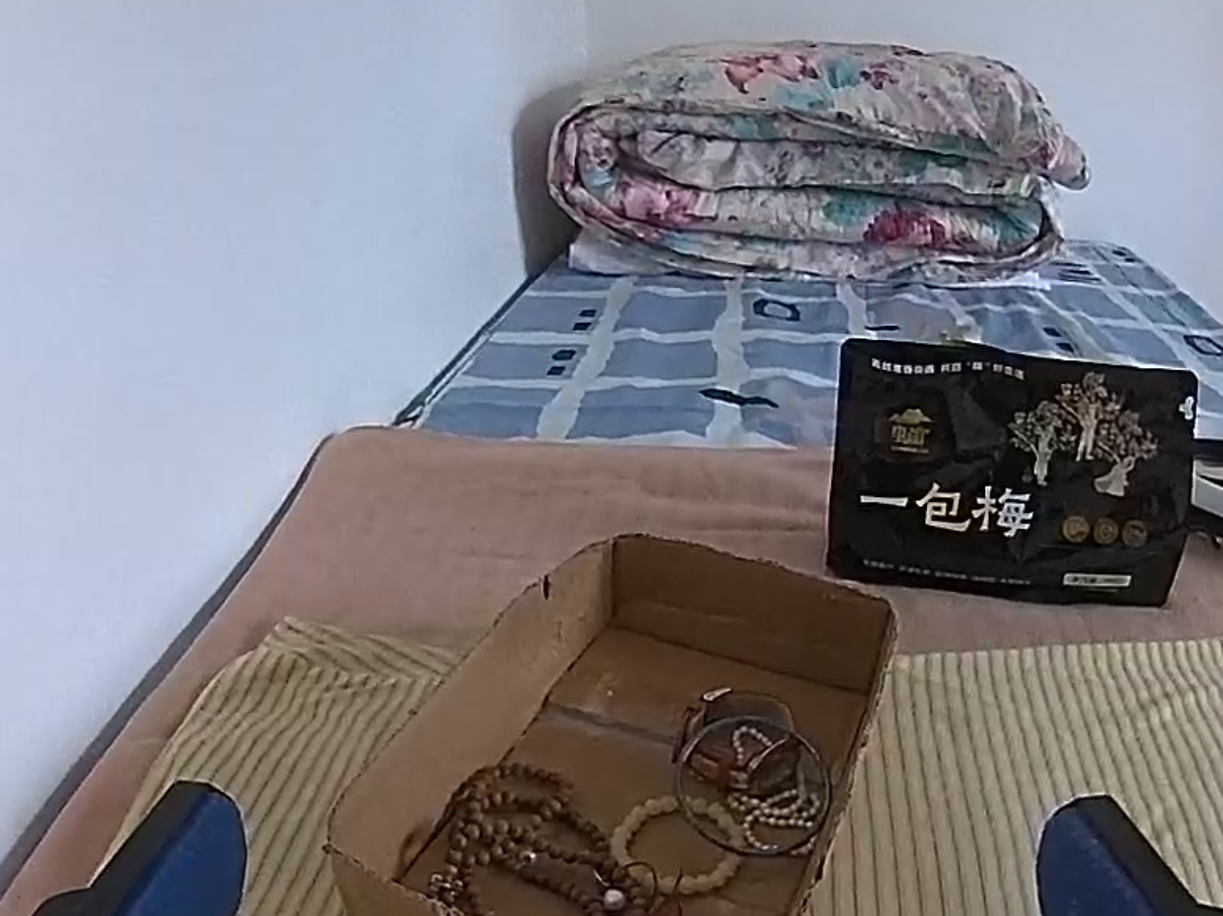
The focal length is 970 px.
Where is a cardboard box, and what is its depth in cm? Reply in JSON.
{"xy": [589, 669], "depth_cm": 51.4}
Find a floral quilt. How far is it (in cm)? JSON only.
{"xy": [806, 158], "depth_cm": 124.0}
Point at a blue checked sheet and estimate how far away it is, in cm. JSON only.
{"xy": [589, 356], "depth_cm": 104.3}
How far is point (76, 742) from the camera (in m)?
0.463
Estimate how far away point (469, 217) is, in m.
1.092
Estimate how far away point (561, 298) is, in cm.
125.7
